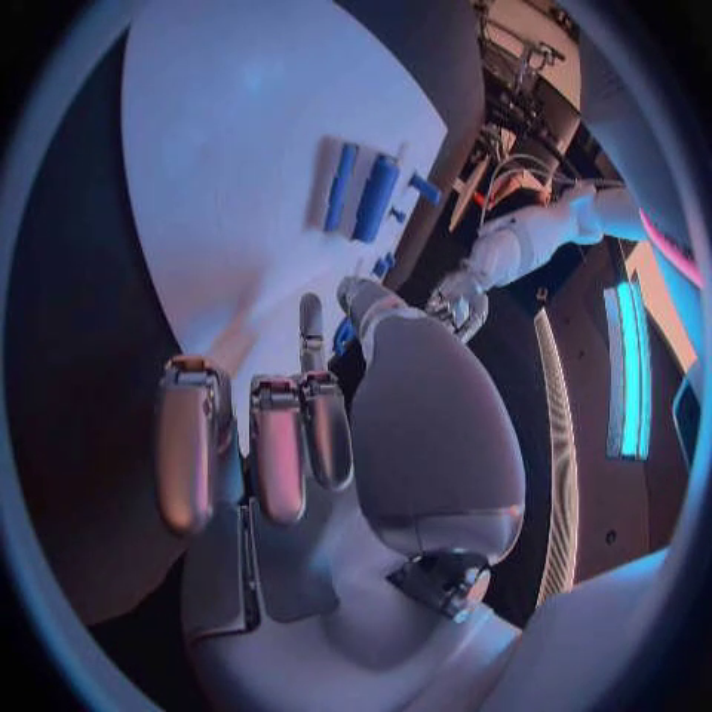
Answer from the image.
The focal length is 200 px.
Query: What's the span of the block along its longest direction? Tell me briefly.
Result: close to 6.3 centimeters
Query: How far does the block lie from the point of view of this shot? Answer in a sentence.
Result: It's roughly 14.0 centimeters from the lens.
